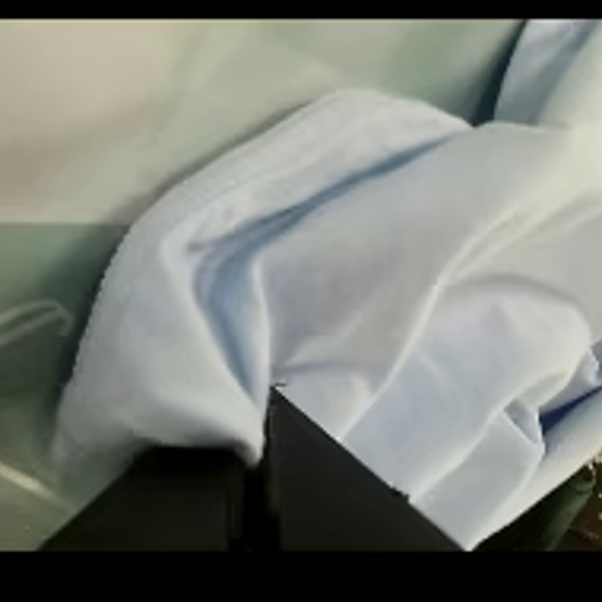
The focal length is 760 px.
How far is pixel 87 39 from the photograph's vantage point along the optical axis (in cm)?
11.4

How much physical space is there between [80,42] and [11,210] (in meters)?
0.028

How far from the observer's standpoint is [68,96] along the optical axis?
116 millimetres

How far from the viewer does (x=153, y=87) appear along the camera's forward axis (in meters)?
0.130

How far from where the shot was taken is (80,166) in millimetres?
124

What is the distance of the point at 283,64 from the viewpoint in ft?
0.518

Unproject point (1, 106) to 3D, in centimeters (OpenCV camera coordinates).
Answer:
(-4.3, -2.8, 10.7)

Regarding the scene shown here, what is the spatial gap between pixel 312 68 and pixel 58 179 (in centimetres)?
6.9

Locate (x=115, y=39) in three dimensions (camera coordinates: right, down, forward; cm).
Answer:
(-2.9, -4.1, 11.9)

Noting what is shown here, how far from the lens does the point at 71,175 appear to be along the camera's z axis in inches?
4.86

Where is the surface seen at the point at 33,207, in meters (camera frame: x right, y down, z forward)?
(-0.043, -0.015, 0.120)

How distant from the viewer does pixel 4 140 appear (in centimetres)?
11.0

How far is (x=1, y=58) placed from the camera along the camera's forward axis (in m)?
0.104

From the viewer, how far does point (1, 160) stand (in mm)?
111
